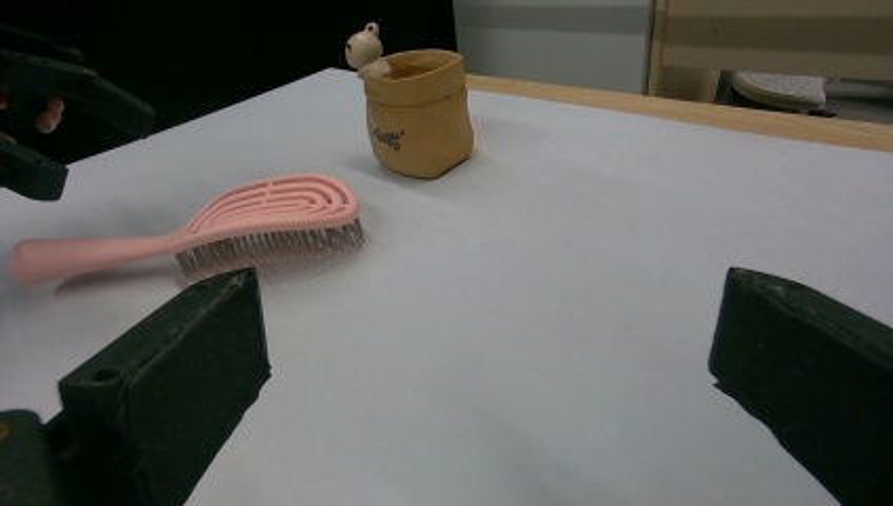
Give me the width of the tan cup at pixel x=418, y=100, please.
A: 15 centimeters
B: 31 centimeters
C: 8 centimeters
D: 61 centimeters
C
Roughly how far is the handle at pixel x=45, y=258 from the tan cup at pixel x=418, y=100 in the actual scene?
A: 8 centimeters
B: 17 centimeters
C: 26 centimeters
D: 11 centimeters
C
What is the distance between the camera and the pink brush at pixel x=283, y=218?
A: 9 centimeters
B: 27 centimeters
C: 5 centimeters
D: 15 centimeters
B
